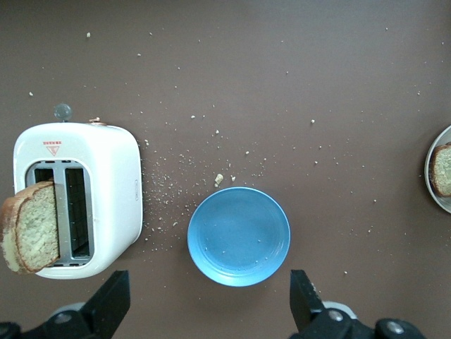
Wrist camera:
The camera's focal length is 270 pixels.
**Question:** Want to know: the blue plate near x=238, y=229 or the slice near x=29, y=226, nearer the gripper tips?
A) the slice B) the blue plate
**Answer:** A)

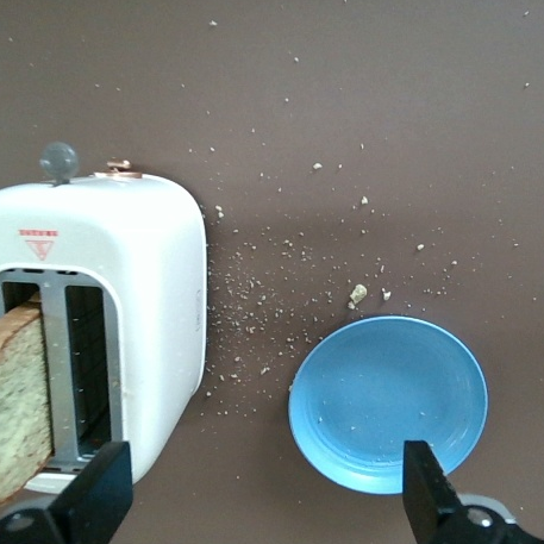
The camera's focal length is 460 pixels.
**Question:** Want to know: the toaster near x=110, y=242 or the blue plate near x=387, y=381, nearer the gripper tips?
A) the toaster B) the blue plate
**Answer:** A)

